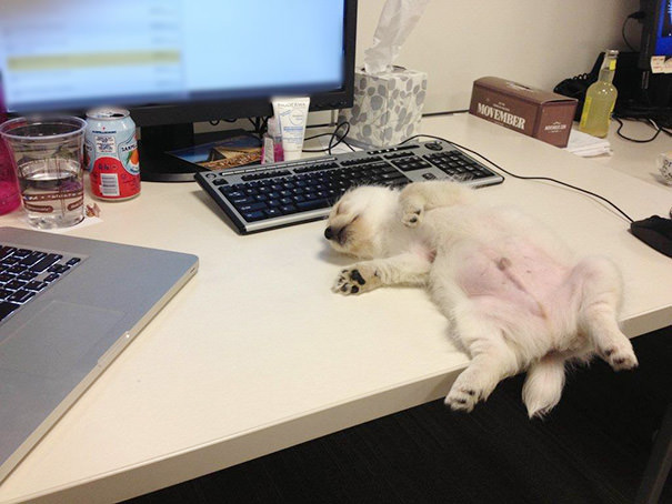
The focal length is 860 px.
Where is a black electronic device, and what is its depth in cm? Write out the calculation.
Position in the image: (331, 181)
Edge pixels: (213, 199), (502, 177)
Span in the image = sqrt((502 - 213)**2 + (199 - 177)**2) = 290 px
Actual span ~ 38.9 cm
Distance = focal length * actual span / span in the image = 860 * 38.9 / 290 = 115.4 cm
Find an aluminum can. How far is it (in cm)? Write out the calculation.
Position in the image: (112, 154)
Edge pixels: (106, 107), (118, 200)
Span in the image = sqrt((118 - 106)**2 + (200 - 107)**2) = 94 px
Actual span ~ 12.0 cm
Distance = focal length * actual span / span in the image = 860 * 12.0 / 94 = 109.8 cm
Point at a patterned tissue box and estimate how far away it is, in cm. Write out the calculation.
Position in the image: (385, 107)
Edge pixels: (350, 141), (423, 72)
Span in the image = sqrt((423 - 350)**2 + (141 - 72)**2) = 100 px
Actual span ~ 15.8 cm
Distance = focal length * actual span / span in the image = 860 * 15.8 / 100 = 135.9 cm
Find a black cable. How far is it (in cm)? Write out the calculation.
Position in the image: (523, 177)
Edge pixels: (414, 134), (632, 219)
Span in the image = sqrt((632 - 414)**2 + (219 - 134)**2) = 234 px
Actual span ~ 34.6 cm
Distance = focal length * actual span / span in the image = 860 * 34.6 / 234 = 127.2 cm
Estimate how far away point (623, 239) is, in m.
1.109
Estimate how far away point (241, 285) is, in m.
0.975
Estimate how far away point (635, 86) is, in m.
1.737
